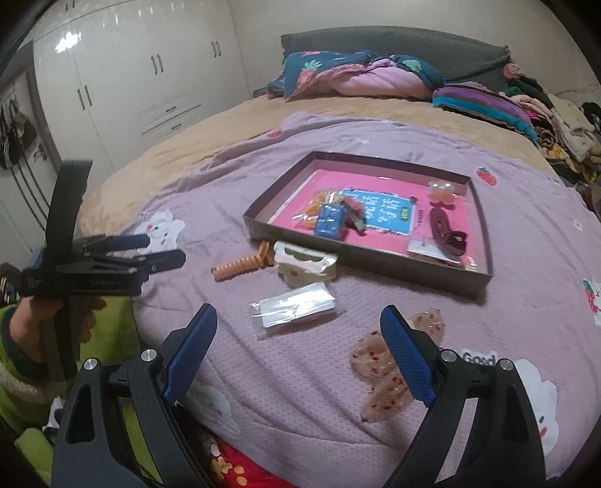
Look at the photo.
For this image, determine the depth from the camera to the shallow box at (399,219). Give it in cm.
The camera is 29.8 cm from the shallow box at (399,219).
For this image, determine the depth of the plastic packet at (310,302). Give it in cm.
The camera is 21.7 cm from the plastic packet at (310,302).
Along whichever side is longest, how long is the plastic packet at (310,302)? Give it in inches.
3.3 in or so.
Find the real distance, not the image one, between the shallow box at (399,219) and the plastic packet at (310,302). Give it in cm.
The distance is about 17.8 cm.
